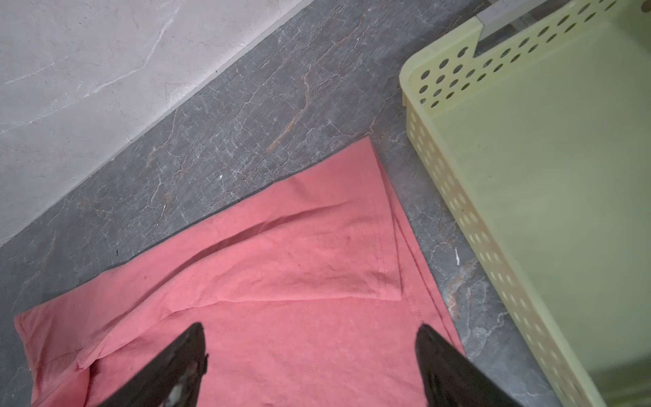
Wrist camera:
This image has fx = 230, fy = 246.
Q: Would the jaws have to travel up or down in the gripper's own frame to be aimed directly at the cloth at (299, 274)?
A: The gripper should go down.
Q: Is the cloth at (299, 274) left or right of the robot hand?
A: Easy: left.
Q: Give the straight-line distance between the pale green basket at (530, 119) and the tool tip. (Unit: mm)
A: About 261 millimeters straight-line.
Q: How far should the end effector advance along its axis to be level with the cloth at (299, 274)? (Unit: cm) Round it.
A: About 13 centimeters, forward only.
